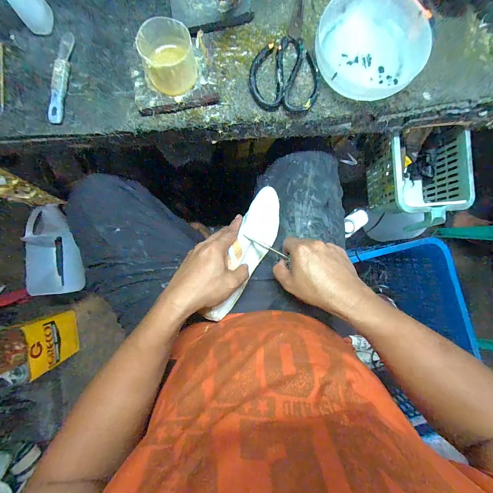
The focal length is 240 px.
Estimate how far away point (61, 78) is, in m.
0.331
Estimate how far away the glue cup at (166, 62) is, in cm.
31.8
